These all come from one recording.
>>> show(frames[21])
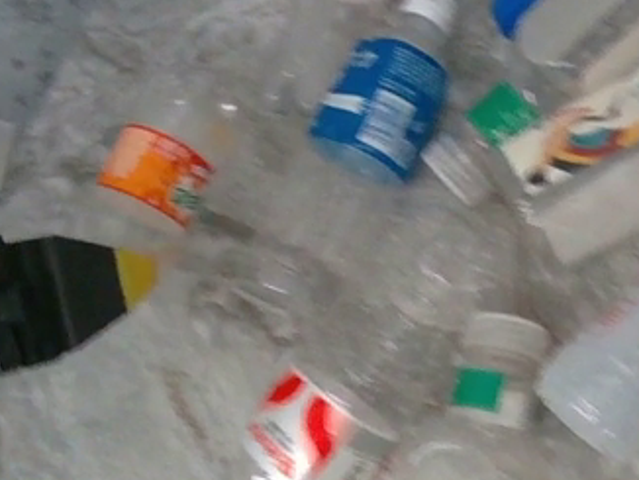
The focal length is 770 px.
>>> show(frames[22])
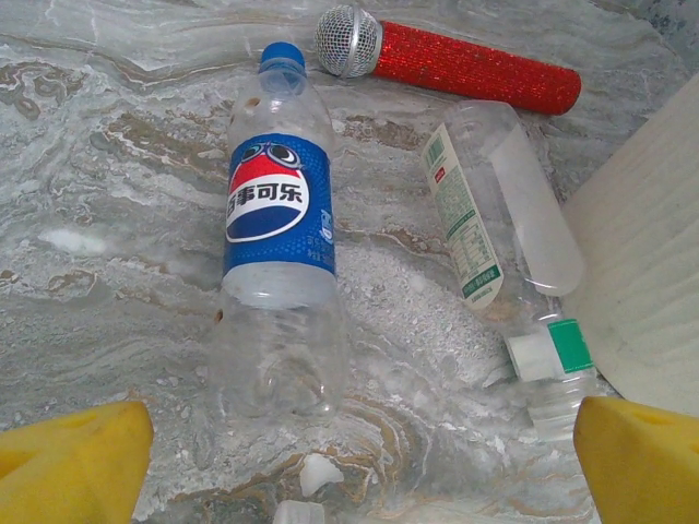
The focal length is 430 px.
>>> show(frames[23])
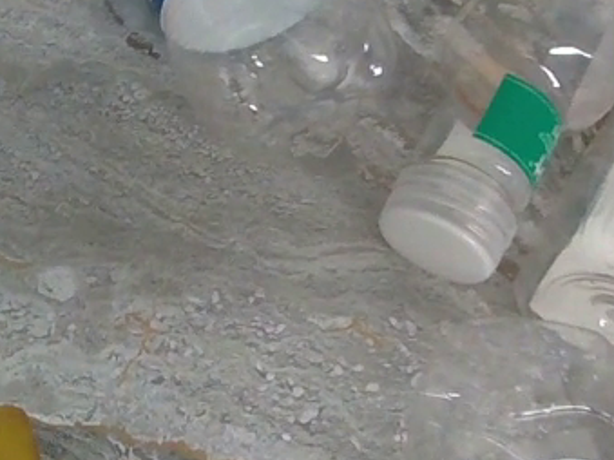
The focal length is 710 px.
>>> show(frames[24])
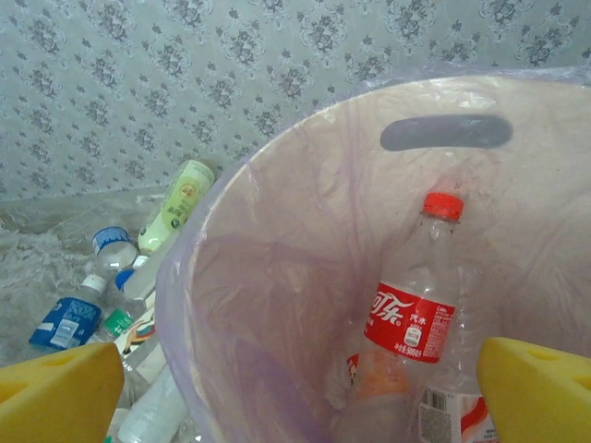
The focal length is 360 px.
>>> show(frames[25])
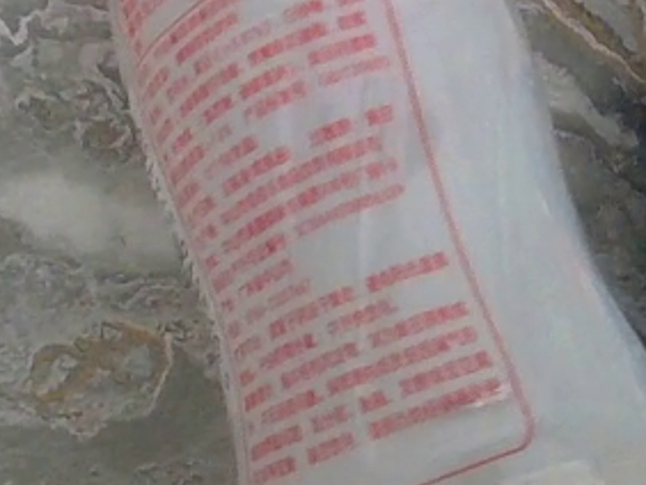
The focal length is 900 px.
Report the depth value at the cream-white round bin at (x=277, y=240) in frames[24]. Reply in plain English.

Its depth is about 0.262 m.

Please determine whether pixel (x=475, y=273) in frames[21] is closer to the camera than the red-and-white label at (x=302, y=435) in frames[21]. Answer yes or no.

no

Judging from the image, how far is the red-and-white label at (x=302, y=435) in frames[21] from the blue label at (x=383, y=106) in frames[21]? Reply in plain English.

Estimated: 0.188 m.

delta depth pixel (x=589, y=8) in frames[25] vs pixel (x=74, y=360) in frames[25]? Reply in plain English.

My estimate is 0.036 m.

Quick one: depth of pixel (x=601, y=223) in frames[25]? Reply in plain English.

Approximately 0.165 m.

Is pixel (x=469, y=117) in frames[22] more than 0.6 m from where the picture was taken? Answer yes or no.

no

